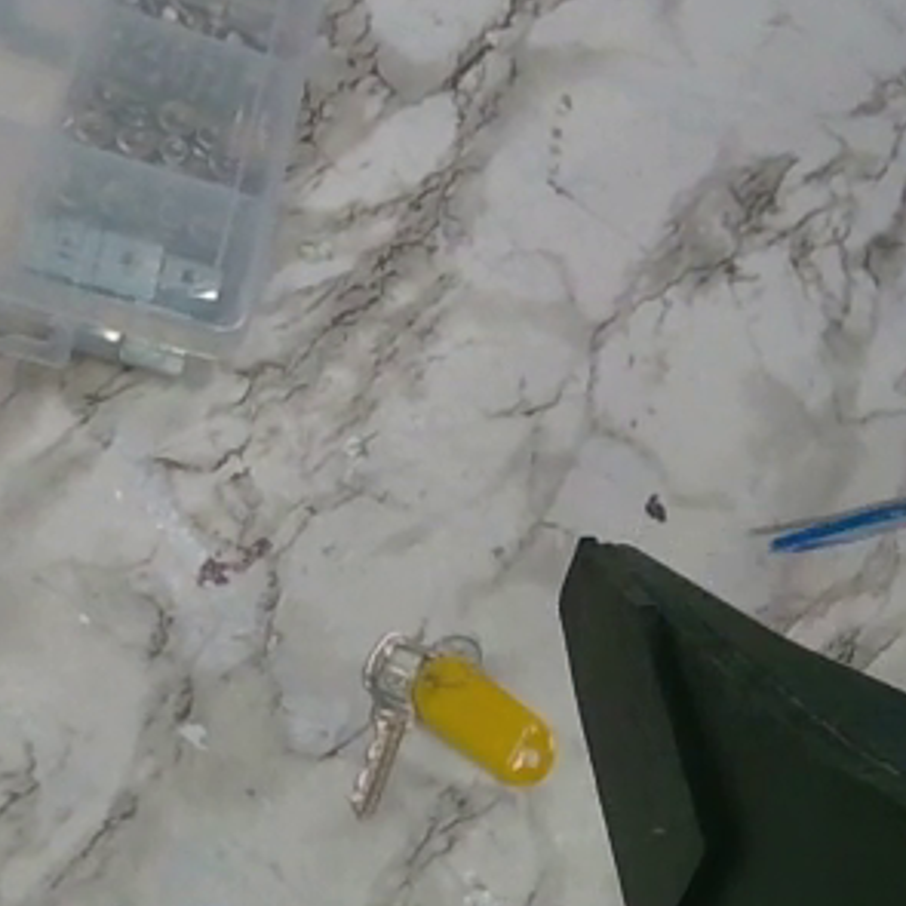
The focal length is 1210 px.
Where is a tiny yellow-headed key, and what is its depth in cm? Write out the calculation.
Position in the image: (465, 704)
Edge pixels: (418, 668), (545, 776)
Apparent size = √((545 − 418)² + (776 − 668)²) = 167 px
True size ≈ 4.8 cm
Distance from the camera = focal length × true size ÷ apparent size = 1210 × 4.8 ÷ 167 = 34.8 cm
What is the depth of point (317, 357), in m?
0.383
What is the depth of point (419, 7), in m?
0.445
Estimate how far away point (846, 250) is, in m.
0.459
